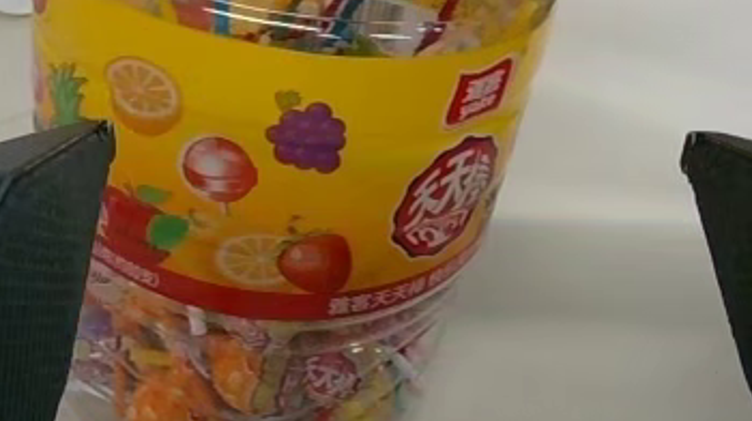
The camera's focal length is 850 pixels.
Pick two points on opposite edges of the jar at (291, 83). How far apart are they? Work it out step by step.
Physical size ~ 12.2 cm
Edges: (33, 74), (529, 93)
Size in pixels = sqrt((529 - 33)**2 + (93 - 74)**2) = 496 px
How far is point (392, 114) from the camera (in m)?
0.185
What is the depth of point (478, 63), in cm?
18.7
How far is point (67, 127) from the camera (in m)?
0.098
